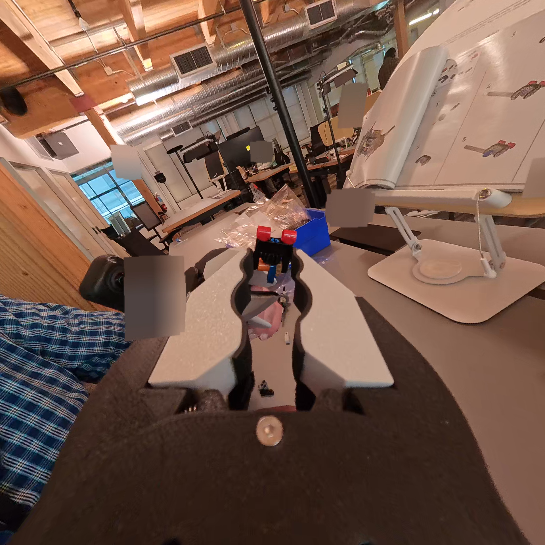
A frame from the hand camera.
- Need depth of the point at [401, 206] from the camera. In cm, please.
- Around 36.2 cm
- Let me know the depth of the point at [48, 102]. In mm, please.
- Around 3823 mm
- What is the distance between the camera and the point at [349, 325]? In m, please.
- Around 0.081 m
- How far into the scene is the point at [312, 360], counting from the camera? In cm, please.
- Around 6.9 cm
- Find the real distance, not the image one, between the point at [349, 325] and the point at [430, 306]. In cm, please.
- Around 36.4 cm
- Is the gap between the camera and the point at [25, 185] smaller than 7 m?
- Yep
